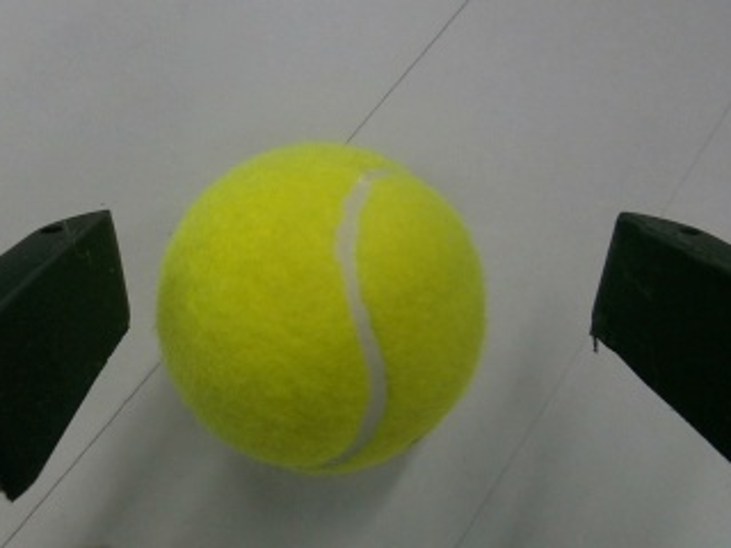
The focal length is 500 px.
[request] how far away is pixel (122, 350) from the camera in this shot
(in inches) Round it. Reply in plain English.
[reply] The estimated depth of pixel (122, 350) from the camera is 5 inches.
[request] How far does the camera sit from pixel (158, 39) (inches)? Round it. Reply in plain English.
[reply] The z-distance from the camera to pixel (158, 39) is 6 inches.
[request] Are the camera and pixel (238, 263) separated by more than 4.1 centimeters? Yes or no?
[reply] Yes.
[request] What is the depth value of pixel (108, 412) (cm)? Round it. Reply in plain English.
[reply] Pixel (108, 412) appears at a camera distance of 12 centimeters.
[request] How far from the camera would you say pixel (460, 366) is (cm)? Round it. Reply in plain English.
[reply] The depth of pixel (460, 366) is 9 centimeters.
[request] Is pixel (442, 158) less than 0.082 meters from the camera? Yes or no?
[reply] No.
